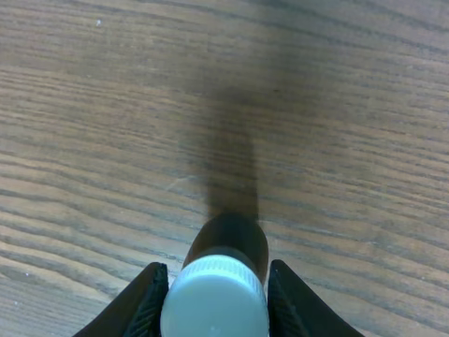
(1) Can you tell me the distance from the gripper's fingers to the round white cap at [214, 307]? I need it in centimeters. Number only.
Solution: 2.7
